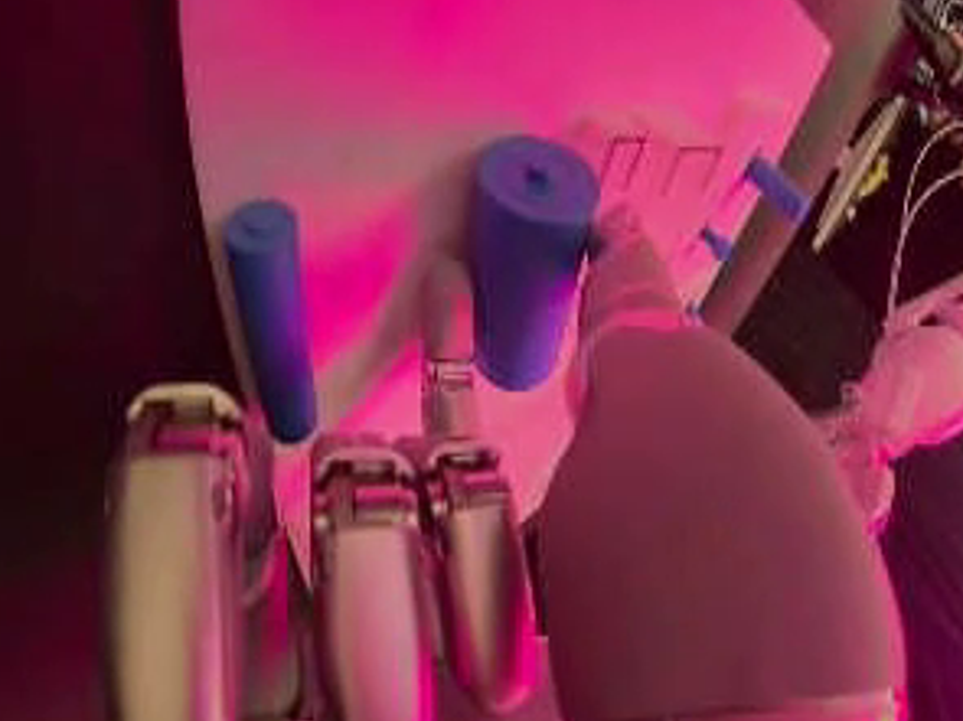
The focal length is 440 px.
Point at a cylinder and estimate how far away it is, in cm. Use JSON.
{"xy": [530, 252], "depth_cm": 10.7}
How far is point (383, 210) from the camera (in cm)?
10.1
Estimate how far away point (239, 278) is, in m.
0.071
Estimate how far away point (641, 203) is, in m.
0.159
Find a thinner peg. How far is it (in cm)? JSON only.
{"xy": [269, 311], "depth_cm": 7.6}
